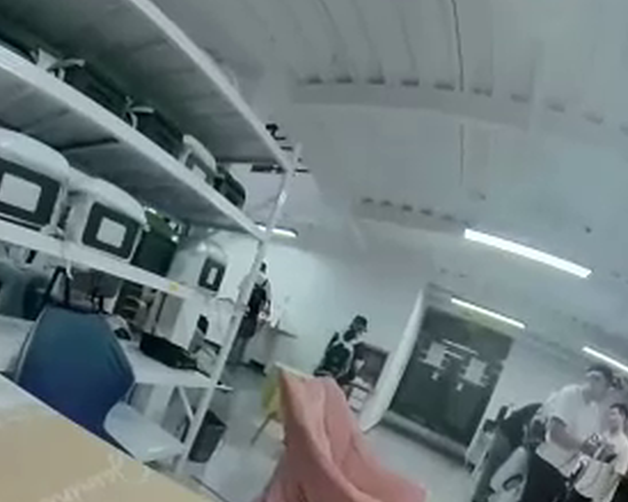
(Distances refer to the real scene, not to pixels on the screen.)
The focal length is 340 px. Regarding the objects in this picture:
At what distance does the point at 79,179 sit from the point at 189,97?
30.49 inches

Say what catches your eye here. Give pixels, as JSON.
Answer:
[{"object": "pink-draped seat", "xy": [344, 471]}]

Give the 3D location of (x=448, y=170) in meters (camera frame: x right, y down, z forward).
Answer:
(1.249, -0.760, 3.513)

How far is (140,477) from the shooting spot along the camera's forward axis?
30.7 centimetres

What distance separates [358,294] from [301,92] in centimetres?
309.7

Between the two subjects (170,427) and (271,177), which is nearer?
(170,427)

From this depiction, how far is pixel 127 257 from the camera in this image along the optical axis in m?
1.152

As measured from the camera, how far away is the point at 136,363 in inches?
54.72

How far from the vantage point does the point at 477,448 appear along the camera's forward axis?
547.6 centimetres

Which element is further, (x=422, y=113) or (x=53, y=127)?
(x=422, y=113)

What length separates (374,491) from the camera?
1369 millimetres

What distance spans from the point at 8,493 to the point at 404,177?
4.062m

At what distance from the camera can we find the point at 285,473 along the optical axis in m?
1.101

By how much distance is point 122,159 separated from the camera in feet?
4.122

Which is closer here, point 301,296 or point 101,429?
point 101,429

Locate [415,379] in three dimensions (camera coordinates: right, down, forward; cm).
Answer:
(188.6, 211.4, 612.1)

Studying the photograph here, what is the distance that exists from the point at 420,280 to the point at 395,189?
1590mm

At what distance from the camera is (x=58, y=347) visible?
817mm
